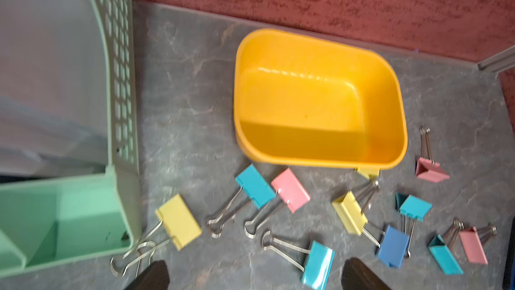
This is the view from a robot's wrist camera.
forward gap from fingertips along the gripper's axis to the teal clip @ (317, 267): 11.4cm.
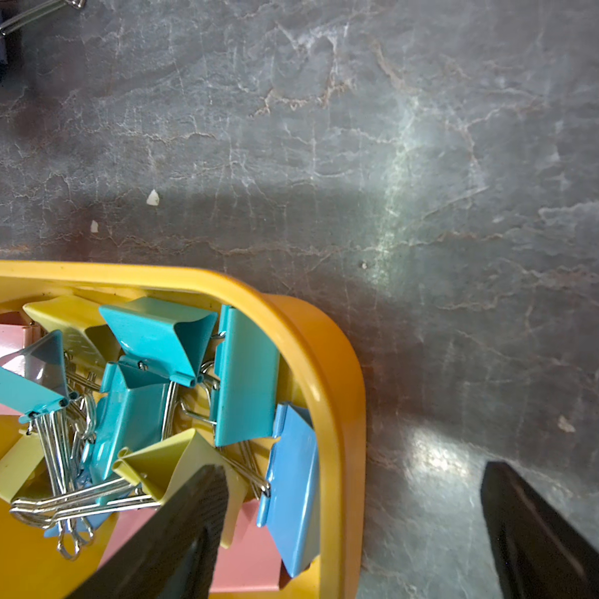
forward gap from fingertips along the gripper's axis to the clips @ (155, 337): 6.1cm.
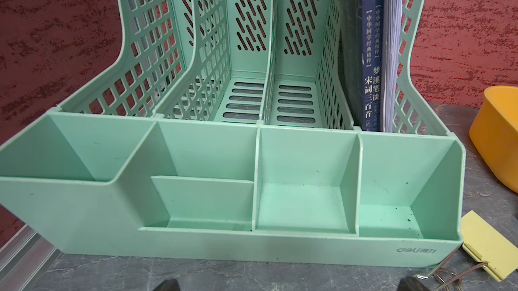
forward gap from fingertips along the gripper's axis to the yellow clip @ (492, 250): 7.9cm.
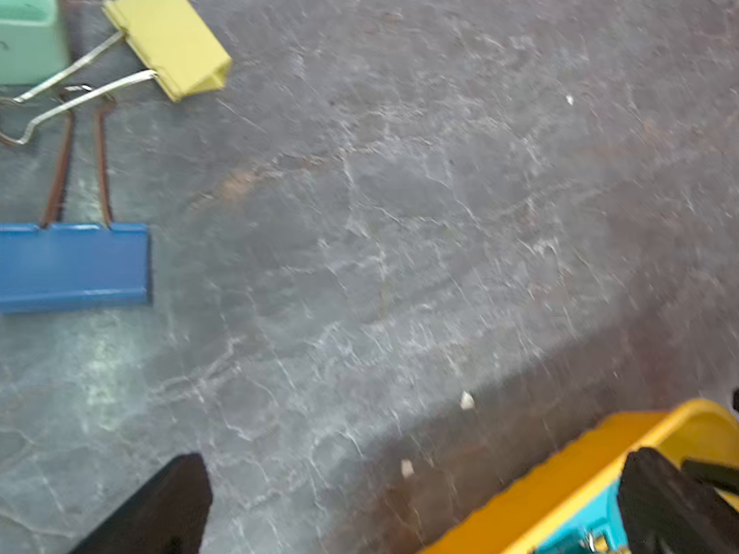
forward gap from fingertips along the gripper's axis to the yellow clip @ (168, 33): 17.0cm.
